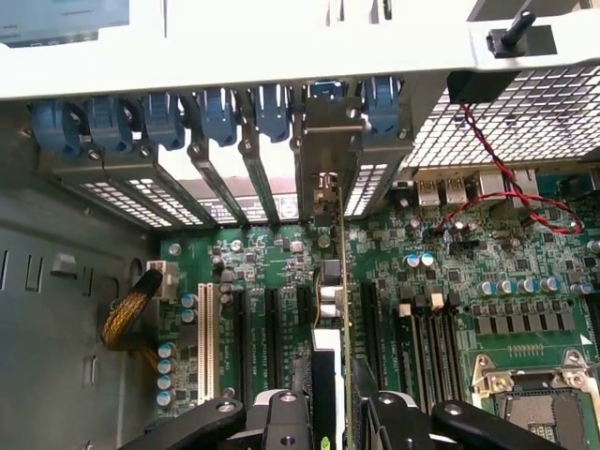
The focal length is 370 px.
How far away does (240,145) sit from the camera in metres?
0.145

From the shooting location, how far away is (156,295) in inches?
8.58

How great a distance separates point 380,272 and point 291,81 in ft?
0.530

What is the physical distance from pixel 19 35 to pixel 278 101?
260mm

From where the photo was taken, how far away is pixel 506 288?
0.760 feet

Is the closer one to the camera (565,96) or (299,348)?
(565,96)

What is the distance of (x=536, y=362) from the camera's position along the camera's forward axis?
22.6cm

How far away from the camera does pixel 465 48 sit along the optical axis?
0.347 feet

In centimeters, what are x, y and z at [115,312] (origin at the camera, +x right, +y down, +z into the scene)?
(-8.6, 3.9, 17.1)

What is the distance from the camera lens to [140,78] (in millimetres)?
106

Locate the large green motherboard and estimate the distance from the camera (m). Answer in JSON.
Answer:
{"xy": [450, 282], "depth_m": 0.238}

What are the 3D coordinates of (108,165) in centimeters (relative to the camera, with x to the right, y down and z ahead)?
(-7.5, -2.5, 14.4)

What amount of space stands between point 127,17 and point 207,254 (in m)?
0.189

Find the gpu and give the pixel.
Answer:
[330,310]

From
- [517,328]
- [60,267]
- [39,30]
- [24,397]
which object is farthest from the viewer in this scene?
[39,30]

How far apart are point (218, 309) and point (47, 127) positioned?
0.462 ft

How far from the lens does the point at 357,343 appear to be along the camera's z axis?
0.756 ft

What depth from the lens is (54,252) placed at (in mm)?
155

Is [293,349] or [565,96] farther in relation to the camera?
[293,349]
